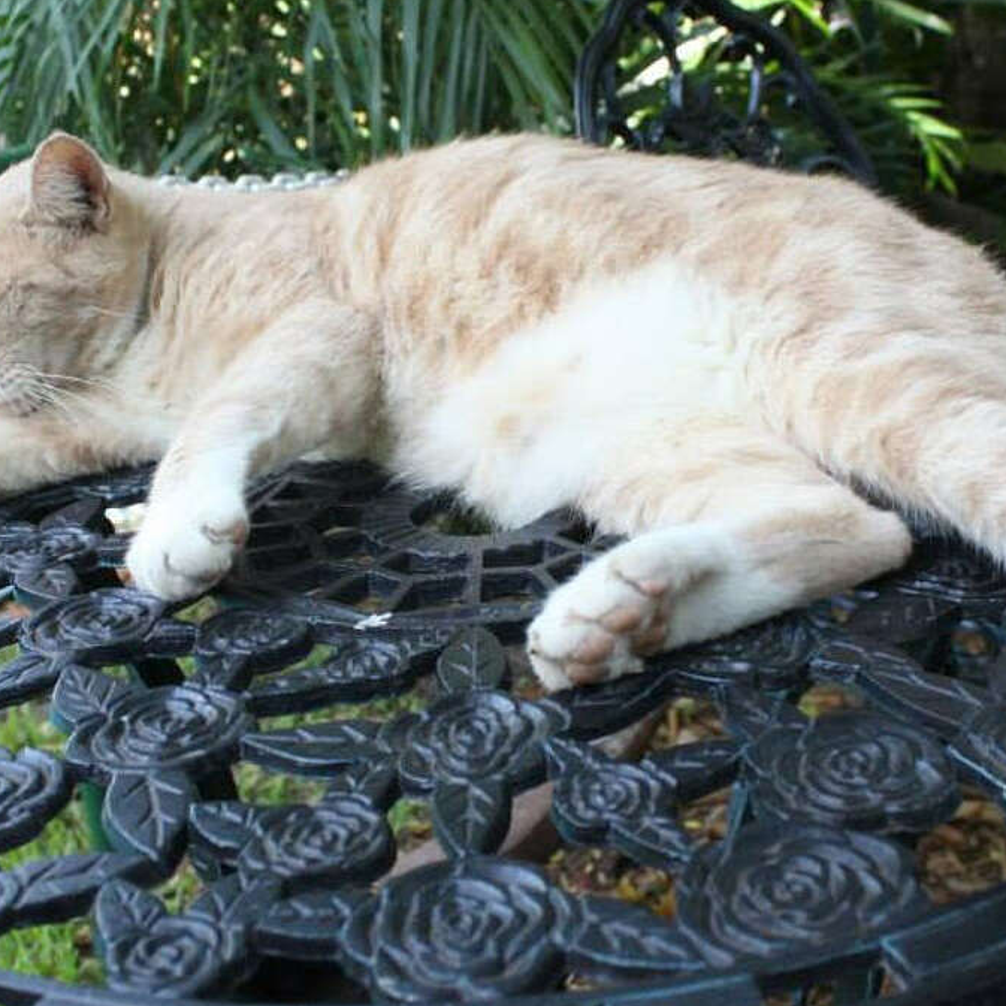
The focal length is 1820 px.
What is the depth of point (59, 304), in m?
1.352
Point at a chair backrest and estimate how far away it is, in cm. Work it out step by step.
Pixel: (706, 84)
Edge pixels: (592, 36), (875, 169)
Size in pixels = sqrt((875 - 592)^2 + (169 - 36)^2) = 313 px
Physical size: about 29.0 cm
Distance from the camera = focal length * physical size / size in pixels = 1820 * 29.0 / 313 = 168.6 cm
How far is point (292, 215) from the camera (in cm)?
141.5
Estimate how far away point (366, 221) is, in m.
1.384
